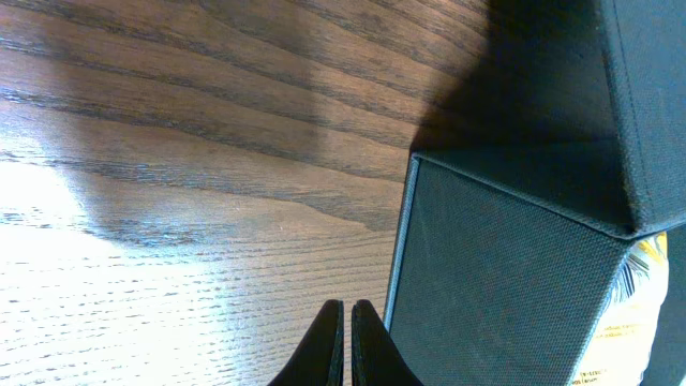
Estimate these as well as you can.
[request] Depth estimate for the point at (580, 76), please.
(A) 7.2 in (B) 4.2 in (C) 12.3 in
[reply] A
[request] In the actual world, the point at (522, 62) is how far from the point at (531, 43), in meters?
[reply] 0.009 m
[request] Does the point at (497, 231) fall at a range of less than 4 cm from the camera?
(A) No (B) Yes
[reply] A
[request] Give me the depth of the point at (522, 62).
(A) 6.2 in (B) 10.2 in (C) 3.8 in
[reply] A
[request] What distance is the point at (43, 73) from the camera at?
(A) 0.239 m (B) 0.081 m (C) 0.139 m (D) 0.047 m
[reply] B
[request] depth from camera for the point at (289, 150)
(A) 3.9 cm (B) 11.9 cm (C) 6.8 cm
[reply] B
